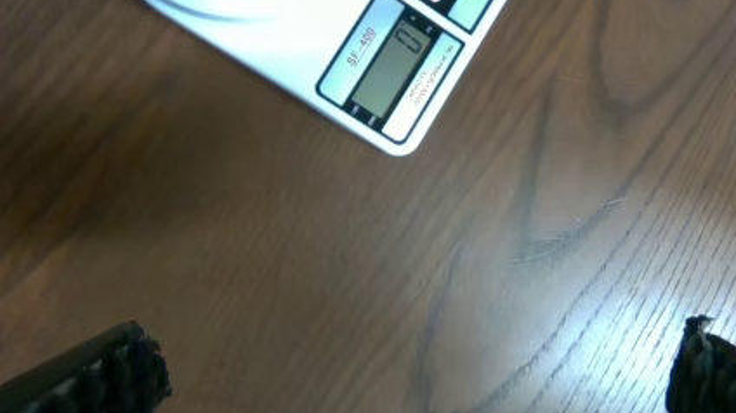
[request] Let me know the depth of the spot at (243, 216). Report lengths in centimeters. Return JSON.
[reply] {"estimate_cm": 31.3}
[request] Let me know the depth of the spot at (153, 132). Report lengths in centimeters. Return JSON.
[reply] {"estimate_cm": 31.3}
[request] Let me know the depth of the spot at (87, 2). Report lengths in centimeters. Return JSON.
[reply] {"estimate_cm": 31.4}
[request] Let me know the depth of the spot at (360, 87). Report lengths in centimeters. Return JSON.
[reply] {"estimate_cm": 29.5}
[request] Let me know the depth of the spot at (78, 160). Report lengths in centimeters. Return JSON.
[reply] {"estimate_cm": 31.2}
